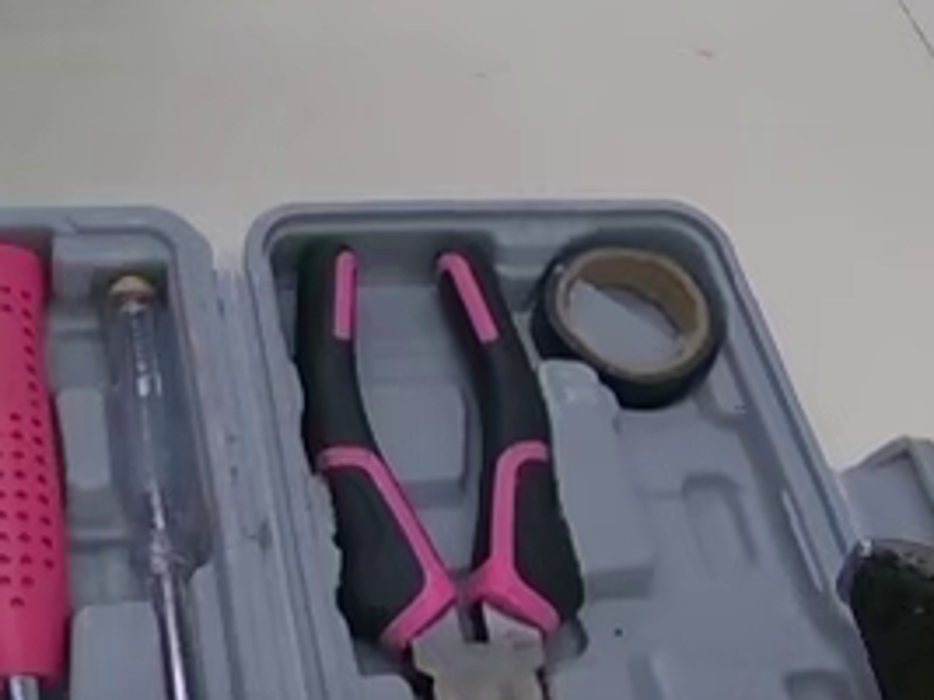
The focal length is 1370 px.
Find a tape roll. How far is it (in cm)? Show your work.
Pixel: (592, 271)
Edge pixels: (548, 269), (709, 368)
Size in the image = sqrt((709 - 548)**2 + (368 - 269)**2) = 189 px
Physical size ~ 4.3 cm
Depth = focal length * physical size / size in the image = 1370 * 4.3 / 189 = 31.2 cm
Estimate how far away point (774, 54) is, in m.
0.41
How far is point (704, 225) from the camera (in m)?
0.33
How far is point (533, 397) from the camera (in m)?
0.29
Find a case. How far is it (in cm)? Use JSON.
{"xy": [711, 516], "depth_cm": 30.2}
